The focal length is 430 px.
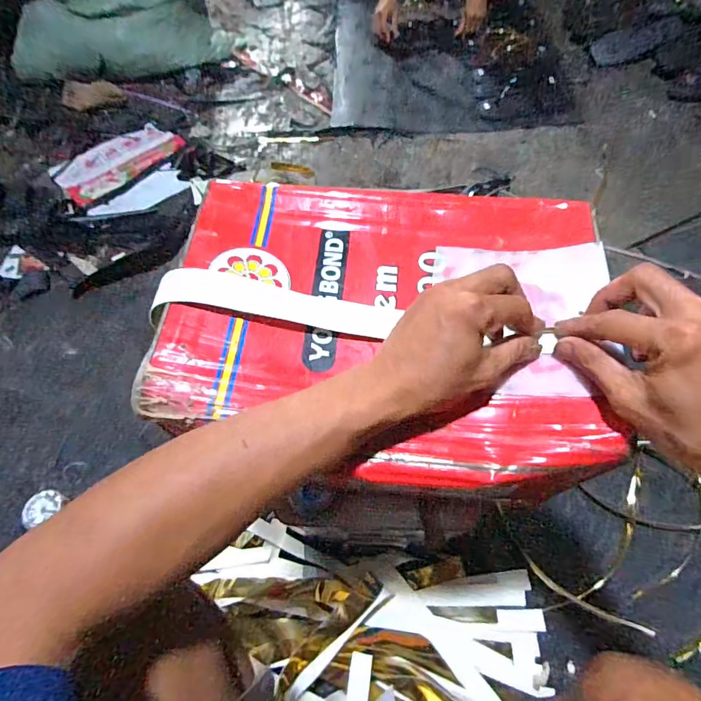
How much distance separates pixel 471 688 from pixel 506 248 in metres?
0.583

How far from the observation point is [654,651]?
58.3 centimetres

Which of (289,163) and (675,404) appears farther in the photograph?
(289,163)

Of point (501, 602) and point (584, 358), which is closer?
point (584, 358)

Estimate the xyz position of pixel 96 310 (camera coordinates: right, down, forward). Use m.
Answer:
(-0.542, -0.086, 0.920)

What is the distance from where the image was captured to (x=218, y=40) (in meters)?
1.392

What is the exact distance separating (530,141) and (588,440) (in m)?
1.111

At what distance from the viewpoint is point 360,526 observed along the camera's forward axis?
2.213 ft

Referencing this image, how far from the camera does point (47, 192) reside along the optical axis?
1044 mm

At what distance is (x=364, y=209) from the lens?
1.306 feet

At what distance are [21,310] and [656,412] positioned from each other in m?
1.087

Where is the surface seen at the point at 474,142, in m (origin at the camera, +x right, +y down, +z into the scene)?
(0.338, -0.564, 1.172)

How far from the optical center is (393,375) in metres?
0.282

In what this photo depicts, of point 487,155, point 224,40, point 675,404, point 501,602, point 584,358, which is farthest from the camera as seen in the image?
point 224,40

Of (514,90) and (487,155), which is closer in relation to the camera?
(487,155)

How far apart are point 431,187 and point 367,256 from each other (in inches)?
33.25

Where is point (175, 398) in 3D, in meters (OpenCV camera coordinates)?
(-0.123, 0.034, 0.303)

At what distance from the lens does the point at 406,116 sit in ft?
4.113

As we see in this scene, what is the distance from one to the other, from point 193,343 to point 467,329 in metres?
0.198

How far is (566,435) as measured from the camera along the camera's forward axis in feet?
0.974

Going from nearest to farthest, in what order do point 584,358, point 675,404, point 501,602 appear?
point 675,404
point 584,358
point 501,602

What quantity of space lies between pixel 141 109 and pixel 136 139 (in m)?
0.107

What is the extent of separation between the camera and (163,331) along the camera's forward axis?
1.062 feet
